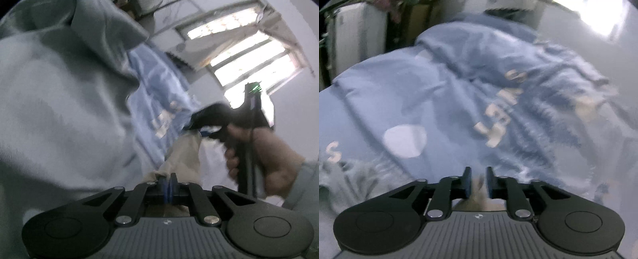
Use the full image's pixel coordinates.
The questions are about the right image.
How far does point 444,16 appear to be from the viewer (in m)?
0.783

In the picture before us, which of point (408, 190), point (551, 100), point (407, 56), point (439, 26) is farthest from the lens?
point (439, 26)

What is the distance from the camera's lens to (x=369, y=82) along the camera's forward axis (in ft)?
1.077

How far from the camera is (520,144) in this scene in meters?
0.322

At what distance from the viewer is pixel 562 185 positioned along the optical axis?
0.272 meters

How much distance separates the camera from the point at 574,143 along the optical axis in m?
0.318

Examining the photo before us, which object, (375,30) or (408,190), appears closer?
(408,190)

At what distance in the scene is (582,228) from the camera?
3.9cm

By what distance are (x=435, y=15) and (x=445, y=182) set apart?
1.128 meters

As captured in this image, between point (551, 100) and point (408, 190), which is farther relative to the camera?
point (551, 100)

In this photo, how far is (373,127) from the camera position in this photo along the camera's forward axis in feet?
0.856

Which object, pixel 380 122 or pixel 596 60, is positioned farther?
pixel 596 60

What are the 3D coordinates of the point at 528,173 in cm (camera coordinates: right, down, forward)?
(10.4, 8.0, 29.0)

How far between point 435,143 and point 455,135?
0.046 meters

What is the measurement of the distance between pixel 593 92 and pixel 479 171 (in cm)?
42.3

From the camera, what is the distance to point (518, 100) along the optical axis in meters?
0.371

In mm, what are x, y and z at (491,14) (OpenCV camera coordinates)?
(71, -665, 624)

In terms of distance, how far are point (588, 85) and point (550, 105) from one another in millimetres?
195

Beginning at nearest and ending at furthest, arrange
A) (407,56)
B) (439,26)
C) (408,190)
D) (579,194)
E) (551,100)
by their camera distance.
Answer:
(408,190)
(579,194)
(551,100)
(407,56)
(439,26)

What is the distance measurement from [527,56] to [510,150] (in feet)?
0.961

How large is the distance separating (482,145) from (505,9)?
30.81 inches

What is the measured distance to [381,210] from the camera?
0.051 meters

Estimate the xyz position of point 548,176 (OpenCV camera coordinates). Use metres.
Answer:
(0.147, 0.088, 0.282)
